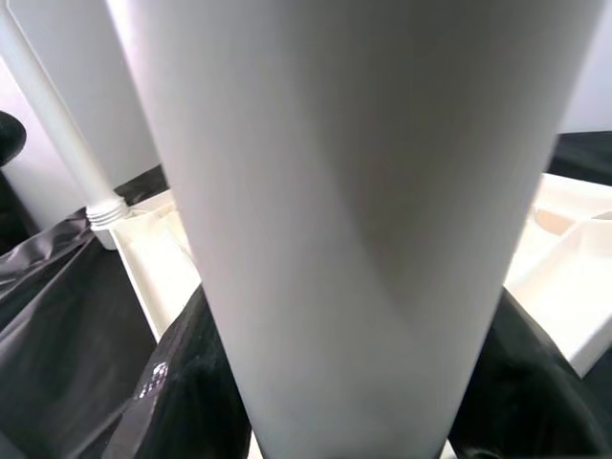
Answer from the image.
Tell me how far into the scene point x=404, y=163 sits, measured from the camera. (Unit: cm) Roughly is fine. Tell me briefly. Point x=404, y=163 lies at roughly 4 centimetres from the camera.
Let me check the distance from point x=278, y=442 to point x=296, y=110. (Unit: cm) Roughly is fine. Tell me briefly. The Euclidean distance from point x=278, y=442 to point x=296, y=110 measures 5 centimetres.
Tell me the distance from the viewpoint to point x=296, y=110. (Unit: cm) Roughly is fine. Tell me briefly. From the viewpoint of this photo, point x=296, y=110 is 4 centimetres away.
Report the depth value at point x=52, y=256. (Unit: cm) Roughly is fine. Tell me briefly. Looking through the camera, point x=52, y=256 is about 50 centimetres away.
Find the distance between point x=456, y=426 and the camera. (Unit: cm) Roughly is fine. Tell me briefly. Looking through the camera, point x=456, y=426 is about 6 centimetres away.
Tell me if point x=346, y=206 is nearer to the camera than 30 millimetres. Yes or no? no
